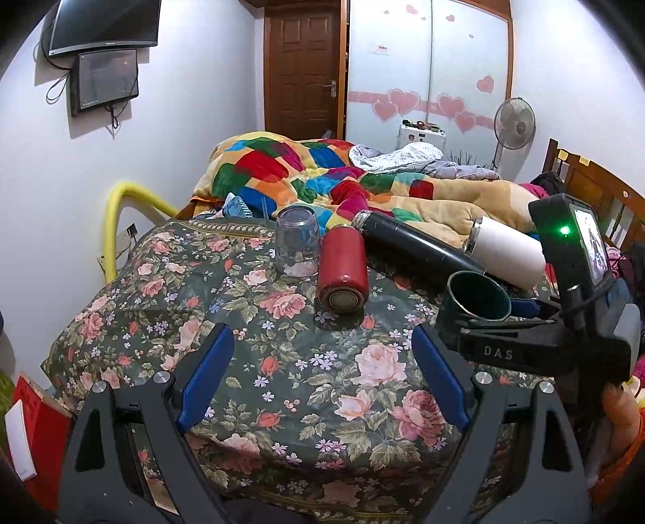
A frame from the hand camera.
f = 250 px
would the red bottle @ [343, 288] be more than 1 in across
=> Yes
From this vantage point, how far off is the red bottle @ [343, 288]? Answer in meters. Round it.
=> It's roughly 0.27 m from the lens.
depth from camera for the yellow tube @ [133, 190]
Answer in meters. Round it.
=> About 0.97 m.
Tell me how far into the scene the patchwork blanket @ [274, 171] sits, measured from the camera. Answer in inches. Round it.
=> Maybe 29 in.
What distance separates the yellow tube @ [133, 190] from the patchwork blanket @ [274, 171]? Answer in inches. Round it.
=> Somewhere around 34 in.
